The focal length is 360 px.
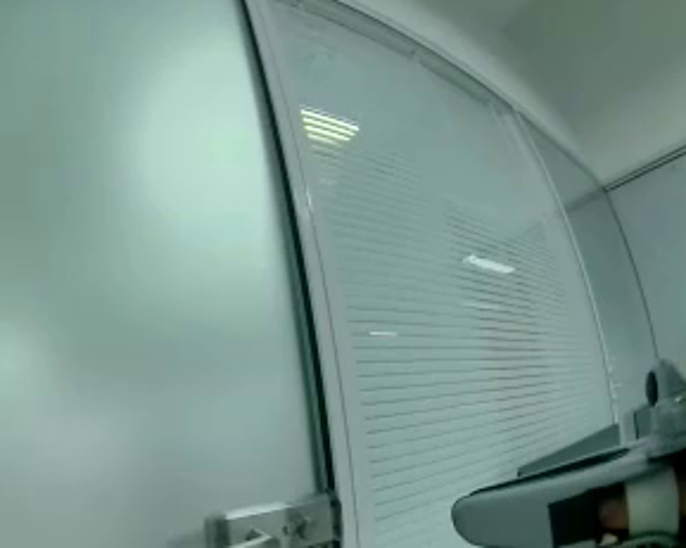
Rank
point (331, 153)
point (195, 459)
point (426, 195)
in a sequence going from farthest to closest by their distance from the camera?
1. point (426, 195)
2. point (331, 153)
3. point (195, 459)

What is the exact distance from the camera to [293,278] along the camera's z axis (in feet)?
1.83

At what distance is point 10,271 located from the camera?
0.32 m

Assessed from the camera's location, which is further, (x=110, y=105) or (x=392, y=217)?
(x=392, y=217)

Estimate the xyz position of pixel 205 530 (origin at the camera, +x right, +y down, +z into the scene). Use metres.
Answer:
(-0.150, 0.299, 0.325)

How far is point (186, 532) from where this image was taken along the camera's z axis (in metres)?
0.31

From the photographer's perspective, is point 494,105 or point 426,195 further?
point 494,105

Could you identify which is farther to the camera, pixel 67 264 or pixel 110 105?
pixel 110 105

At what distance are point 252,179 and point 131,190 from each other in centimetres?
19.7

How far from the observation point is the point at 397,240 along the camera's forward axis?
2.406 ft

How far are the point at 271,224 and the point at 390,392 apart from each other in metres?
0.33

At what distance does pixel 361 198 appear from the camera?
72.2 centimetres

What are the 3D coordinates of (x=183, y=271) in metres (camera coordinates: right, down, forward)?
(-0.206, -0.011, 0.452)

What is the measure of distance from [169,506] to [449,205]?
0.86 metres

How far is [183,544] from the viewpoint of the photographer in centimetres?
30.2

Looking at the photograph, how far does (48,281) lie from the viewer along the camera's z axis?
0.34 meters

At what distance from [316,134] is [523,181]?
0.90 m

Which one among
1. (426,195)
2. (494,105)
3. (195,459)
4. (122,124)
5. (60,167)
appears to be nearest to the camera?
(195,459)

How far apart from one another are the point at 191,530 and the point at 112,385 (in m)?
0.20

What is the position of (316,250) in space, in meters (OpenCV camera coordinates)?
(-0.040, -0.038, 0.584)

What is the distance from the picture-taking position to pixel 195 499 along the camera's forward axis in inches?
13.23

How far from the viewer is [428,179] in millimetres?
907

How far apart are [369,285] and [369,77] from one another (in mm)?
636
